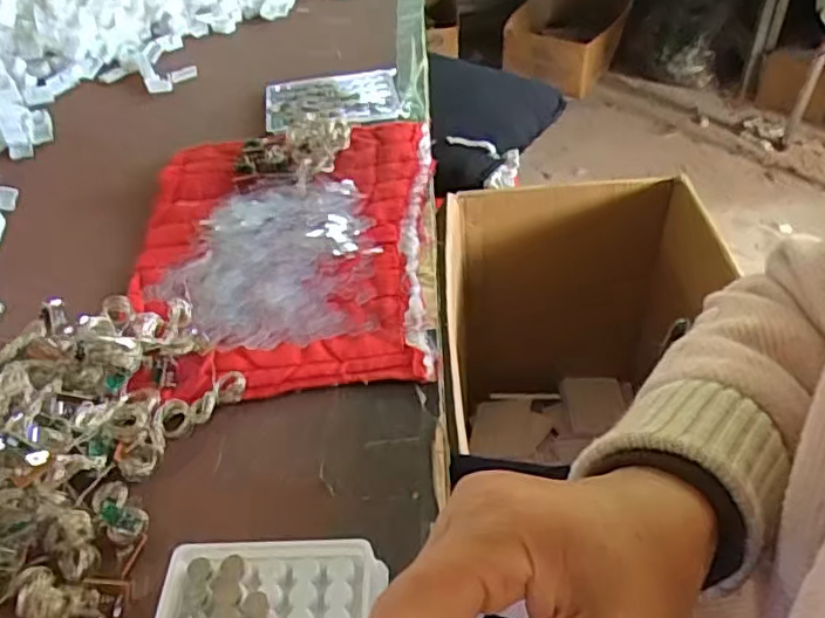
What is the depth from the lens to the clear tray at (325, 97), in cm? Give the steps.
Edges: (264, 108), (398, 93)
True span parallel to the image plane ≈ 13.3 cm
Span in pixels = √((398 - 264)² + (108 - 93)²) = 135 px
Focal length ≈ 690 px
Distance from the camera = focal length · true span / span in pixels = 690 · 13.3 / 135 = 68.0 cm
